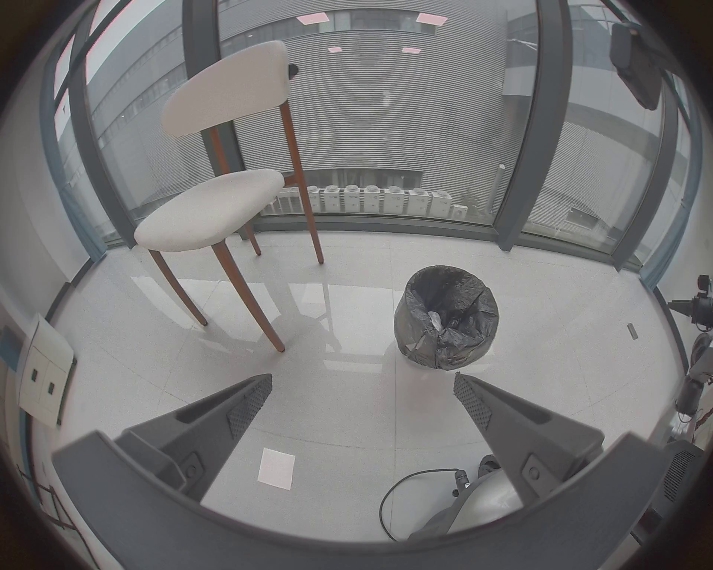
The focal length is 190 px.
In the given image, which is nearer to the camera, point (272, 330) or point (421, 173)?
point (272, 330)

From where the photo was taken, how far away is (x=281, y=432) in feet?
1.355

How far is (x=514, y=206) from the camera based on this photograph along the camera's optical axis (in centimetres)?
76.5

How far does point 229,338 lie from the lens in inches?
23.08

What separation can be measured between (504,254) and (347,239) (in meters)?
0.858

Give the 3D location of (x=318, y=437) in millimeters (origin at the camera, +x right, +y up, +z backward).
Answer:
(-99, -385, -412)

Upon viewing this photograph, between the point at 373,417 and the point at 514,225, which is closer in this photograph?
the point at 373,417

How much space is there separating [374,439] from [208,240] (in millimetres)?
559

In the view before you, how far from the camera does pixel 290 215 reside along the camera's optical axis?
3.336 ft

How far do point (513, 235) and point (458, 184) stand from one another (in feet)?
1.299

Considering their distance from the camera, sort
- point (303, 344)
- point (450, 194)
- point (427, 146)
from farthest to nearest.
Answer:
point (450, 194) > point (427, 146) > point (303, 344)

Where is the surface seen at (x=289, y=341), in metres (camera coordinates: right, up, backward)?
(-0.217, -0.178, -0.590)

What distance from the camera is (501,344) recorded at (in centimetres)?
56.2

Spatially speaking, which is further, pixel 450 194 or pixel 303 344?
pixel 450 194

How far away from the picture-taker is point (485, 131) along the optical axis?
61.7cm

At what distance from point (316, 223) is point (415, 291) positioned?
2.387 ft

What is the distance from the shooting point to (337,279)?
2.508 feet

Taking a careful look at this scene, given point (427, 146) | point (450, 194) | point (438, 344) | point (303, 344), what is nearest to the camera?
point (438, 344)

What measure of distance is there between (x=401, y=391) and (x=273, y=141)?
1128mm

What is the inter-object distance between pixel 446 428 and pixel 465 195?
1.034 meters

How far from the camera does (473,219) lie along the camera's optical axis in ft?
3.203

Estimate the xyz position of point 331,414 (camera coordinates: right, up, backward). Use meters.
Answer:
(-0.066, -0.338, -0.452)

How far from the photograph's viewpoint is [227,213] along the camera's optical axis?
0.280m
